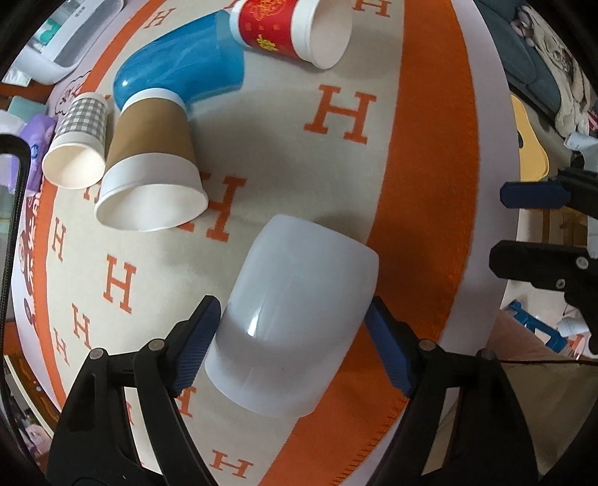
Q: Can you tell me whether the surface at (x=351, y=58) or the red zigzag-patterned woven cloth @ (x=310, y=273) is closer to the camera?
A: Not visible
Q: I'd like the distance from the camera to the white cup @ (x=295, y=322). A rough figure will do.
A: 0.09 metres
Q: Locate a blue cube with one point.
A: Not in view
